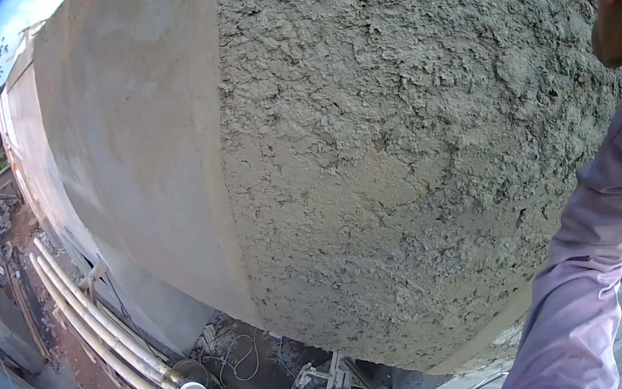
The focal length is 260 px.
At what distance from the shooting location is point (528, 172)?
1.192ft

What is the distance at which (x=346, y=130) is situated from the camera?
46.2 cm

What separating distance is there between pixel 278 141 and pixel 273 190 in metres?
0.13

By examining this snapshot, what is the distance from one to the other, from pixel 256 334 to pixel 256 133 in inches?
182.38

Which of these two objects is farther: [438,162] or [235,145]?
[235,145]

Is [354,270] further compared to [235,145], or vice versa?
[354,270]

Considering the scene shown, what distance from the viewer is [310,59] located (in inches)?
16.25

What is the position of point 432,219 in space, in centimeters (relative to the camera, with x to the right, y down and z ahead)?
(25.0, 5.1, 50.3)

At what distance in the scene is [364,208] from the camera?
1.804 feet

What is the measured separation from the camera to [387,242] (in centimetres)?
57.7

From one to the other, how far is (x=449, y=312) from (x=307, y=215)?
511 millimetres

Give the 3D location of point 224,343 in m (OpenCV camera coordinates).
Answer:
(-1.587, 2.528, 3.891)

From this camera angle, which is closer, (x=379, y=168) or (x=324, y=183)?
(x=379, y=168)

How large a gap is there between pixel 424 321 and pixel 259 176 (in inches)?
25.78

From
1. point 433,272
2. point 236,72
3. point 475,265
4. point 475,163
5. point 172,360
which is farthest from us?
point 172,360

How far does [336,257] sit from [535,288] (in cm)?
49.7

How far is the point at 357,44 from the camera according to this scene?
14.45 inches

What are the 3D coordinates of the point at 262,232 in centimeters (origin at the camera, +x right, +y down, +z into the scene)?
(-13.3, 10.1, 71.2)

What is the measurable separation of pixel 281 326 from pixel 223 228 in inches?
22.38

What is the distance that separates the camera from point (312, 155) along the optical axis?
522mm

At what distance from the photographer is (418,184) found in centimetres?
47.3

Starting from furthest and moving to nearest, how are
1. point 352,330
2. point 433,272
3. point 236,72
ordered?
point 352,330
point 433,272
point 236,72

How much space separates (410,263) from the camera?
23.20 inches
